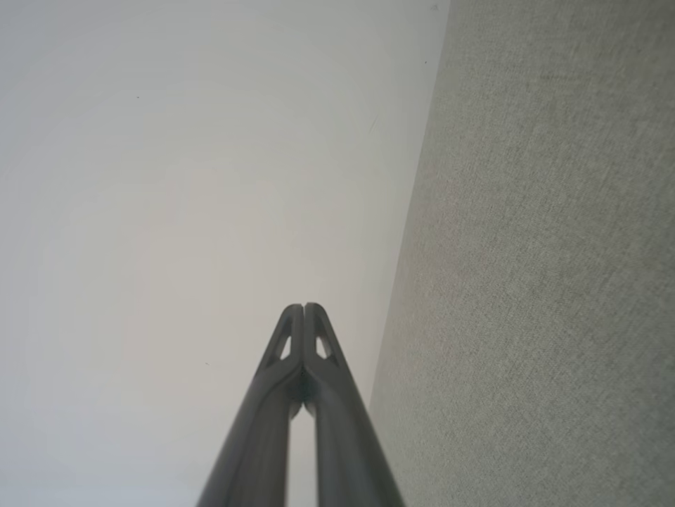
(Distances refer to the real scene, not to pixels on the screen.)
How far is point (105, 465) away from point (109, 86)? No need to be exact.
Answer:
Approximately 81 centimeters.
How far into the scene is point (271, 125), counting from the camera? No need to be exact.
Answer:
Approximately 51 centimeters.
Given point (9, 411) and point (300, 89), return the one farther from the camera.
Answer:
Point (9, 411).
